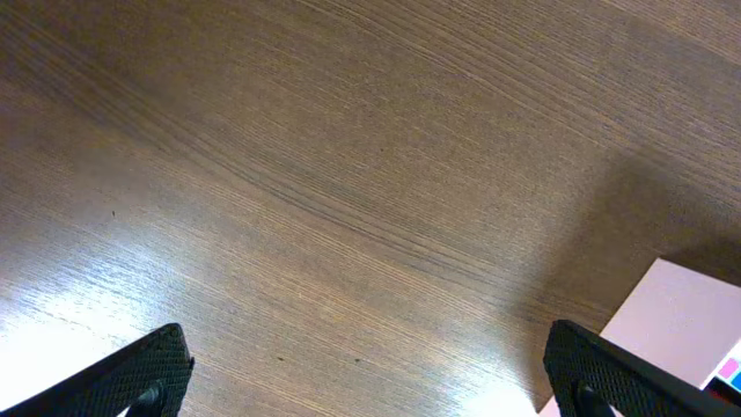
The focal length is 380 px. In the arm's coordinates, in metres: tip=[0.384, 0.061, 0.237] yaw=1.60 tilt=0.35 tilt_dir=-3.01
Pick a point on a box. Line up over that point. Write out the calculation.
Box: pixel (683, 324)
Going straight down, the gripper lands at: (380, 218)
Gap right in the image ≈ 0.228 m
Gap up in the image ≈ -0.068 m
Image right, in the arm's axes = (cos(yaw), sin(yaw)) = (cos(1.60), sin(1.60)) = (-0.029, 1.000)
Image up, in the arm's axes = (-sin(yaw), cos(yaw)) = (-1.000, -0.029)
Move = gap right · image right + gap up · image up = 0.228 · (-0.029, 1.000) + (-0.068) · (-1.000, -0.029) = (0.061, 0.230) m
New position = tip + move = (0.384, 0.061) + (0.061, 0.230) = (0.445, 0.291) m
Distance to move = √(0.061² + 0.230²) = 0.238 m
Already lined up (within 0.02 m)? 0.238 ≥ 0.02, so no
